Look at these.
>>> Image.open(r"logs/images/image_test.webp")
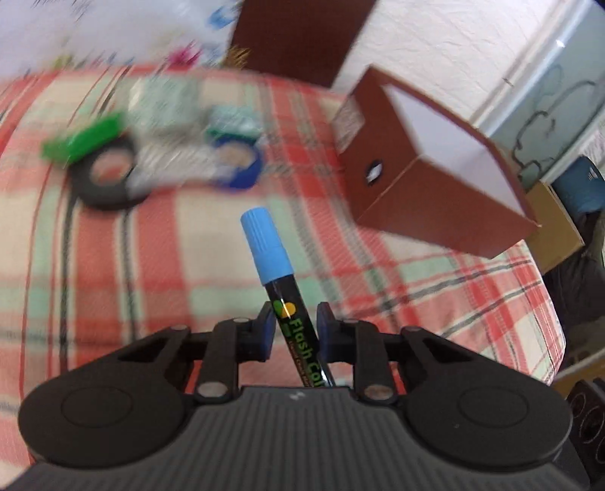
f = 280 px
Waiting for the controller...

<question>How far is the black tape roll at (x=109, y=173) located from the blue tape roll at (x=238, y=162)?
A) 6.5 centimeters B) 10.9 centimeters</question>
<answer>B</answer>
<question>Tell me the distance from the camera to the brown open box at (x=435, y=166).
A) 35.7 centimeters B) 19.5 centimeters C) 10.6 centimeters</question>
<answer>B</answer>
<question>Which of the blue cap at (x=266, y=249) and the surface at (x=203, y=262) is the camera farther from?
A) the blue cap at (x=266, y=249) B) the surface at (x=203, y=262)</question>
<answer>B</answer>
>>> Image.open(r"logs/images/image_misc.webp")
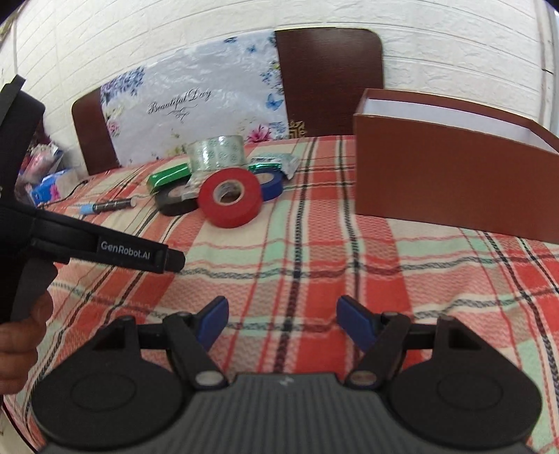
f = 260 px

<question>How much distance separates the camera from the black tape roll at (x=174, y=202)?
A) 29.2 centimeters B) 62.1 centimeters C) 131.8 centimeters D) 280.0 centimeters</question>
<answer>A</answer>
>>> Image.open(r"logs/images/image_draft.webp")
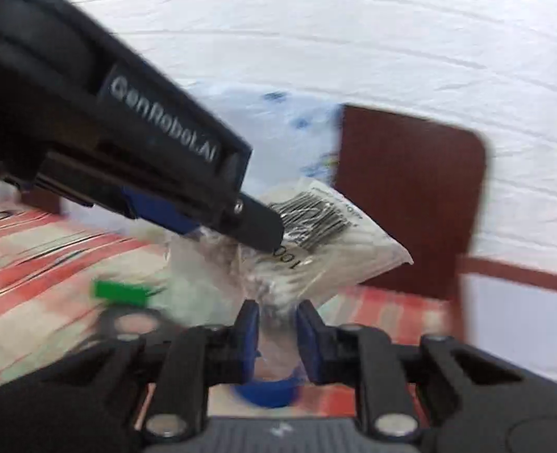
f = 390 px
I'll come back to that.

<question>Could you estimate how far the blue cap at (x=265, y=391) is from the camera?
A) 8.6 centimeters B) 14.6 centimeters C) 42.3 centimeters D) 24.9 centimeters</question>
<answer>D</answer>
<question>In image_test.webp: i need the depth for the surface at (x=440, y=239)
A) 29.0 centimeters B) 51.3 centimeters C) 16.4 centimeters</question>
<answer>A</answer>
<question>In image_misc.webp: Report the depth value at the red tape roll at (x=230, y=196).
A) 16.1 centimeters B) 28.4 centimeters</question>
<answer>B</answer>
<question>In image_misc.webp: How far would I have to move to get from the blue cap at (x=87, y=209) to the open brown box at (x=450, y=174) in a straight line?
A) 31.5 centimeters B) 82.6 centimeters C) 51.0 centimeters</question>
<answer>C</answer>
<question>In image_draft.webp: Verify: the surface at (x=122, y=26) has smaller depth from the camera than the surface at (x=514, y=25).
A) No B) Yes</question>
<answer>A</answer>
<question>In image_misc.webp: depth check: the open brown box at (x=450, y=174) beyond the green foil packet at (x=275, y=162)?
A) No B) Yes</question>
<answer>A</answer>
